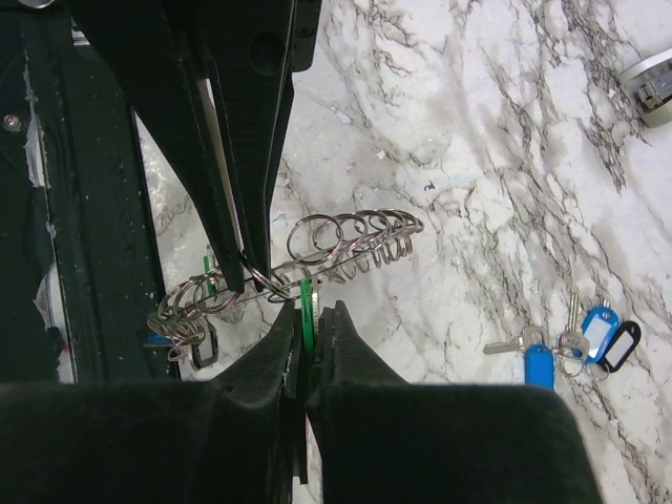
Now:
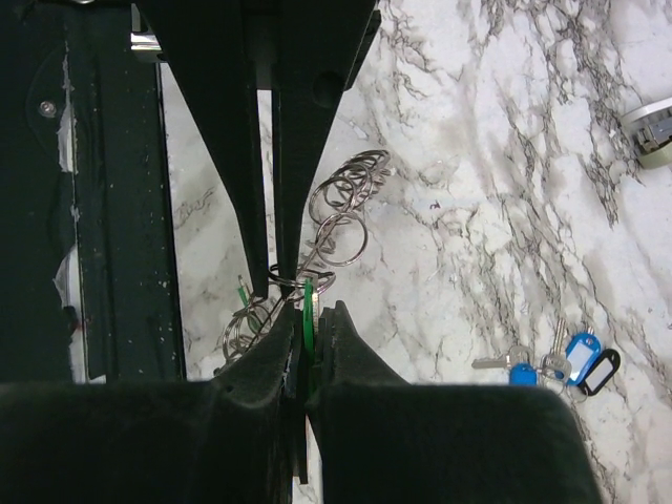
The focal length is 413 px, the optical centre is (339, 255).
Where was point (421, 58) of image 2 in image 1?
[401, 32]
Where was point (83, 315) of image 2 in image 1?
[69, 335]
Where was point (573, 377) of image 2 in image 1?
[592, 354]
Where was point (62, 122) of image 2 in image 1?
[29, 135]
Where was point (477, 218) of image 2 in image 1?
[475, 196]
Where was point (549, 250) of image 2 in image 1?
[555, 222]
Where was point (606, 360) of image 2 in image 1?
[626, 333]
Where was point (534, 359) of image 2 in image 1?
[549, 339]
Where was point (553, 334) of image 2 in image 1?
[567, 311]
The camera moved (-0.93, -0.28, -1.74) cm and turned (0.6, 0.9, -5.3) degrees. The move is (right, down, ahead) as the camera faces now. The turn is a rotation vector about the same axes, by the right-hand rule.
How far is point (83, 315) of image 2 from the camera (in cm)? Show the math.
Same point in image 1: (69, 335)
Lens distortion: small
Without the rotation = (69, 335) rotated by (-0.6, -0.9, 5.3) degrees = (53, 314)
Disparity in x = 53 - 83 = -30 px
Pixels from centre = 53 - 339 = -286 px
Depth = (focal length · move right - pixels from centre · move ahead) / disparity = (413 · (-0.93) - (-286) · (-1.74)) / (-30) = (-384.09 - 497.64) / (-30) = -881.73 / (-30) = 29.4 cm
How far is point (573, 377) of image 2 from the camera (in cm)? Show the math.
Same point in image 1: (592, 354)
Lens distortion: small
Without the rotation = (592, 354) rotated by (-0.6, -0.9, 5.3) degrees = (574, 380)
Disparity in y = 380 - 377 = 3 px, too small to triangulate
Depth ≈ 33.7 cm
